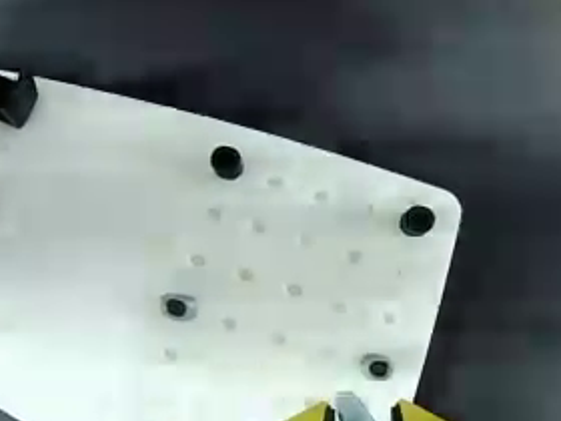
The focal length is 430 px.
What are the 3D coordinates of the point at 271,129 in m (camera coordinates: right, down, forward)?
(-0.005, -0.036, 0.189)

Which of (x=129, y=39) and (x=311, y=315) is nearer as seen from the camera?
(x=311, y=315)

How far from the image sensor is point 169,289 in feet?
0.55

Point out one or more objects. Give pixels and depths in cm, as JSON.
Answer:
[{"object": "board", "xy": [141, 259], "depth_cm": 17.1}]

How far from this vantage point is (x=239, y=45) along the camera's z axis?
20.1 centimetres

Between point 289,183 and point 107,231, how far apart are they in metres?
0.08

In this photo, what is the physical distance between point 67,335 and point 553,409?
0.747ft

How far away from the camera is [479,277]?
0.560 feet

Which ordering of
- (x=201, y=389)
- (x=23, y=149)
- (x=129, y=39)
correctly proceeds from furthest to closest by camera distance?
1. (x=129, y=39)
2. (x=23, y=149)
3. (x=201, y=389)

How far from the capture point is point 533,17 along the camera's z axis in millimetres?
206

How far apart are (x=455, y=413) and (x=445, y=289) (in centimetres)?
5.6

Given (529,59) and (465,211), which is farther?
(529,59)

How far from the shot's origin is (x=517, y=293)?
0.552 feet

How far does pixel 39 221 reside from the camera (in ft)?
0.58

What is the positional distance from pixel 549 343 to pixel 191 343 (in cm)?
16.2

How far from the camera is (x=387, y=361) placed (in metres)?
0.15

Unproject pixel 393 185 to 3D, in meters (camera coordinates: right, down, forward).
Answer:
(0.047, -0.011, 0.175)

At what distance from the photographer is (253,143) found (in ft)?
0.59
